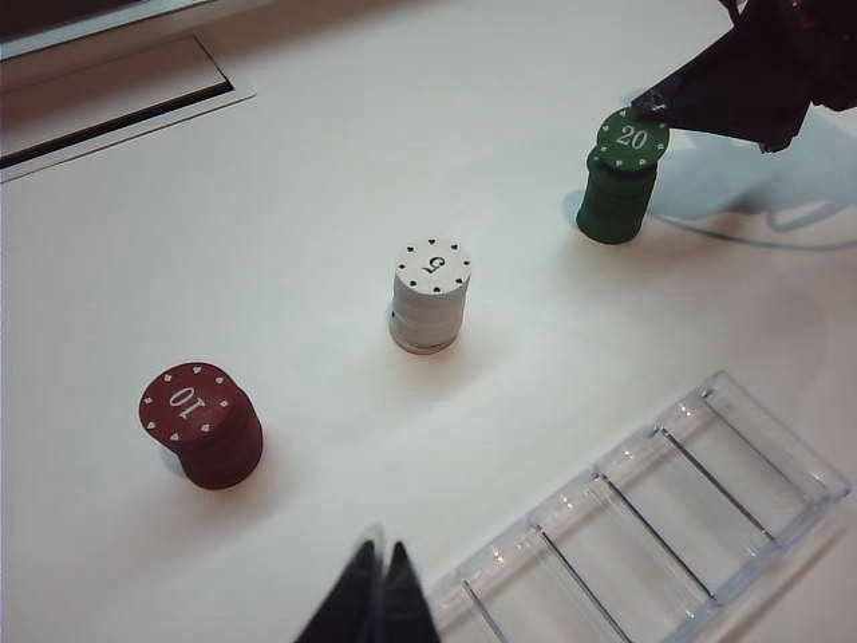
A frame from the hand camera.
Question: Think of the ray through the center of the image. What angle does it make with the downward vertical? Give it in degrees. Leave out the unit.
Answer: 36

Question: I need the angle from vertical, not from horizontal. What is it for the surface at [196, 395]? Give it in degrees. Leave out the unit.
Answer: 89

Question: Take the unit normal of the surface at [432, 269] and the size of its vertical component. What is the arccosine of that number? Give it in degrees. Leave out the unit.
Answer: 2

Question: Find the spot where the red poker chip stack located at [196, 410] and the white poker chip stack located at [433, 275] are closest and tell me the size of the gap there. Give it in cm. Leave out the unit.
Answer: 8.3

